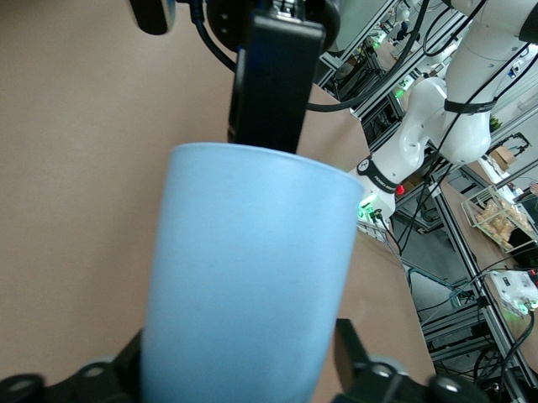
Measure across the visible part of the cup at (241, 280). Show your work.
Real span ≈ 6.7 cm
Endpoints: (152, 267), (340, 295)
Span in the image = √((340 - 152)² + (295 - 267)²) = 190 px
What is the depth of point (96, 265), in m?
0.45
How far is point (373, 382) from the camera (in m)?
0.10
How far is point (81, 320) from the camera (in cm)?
40.4
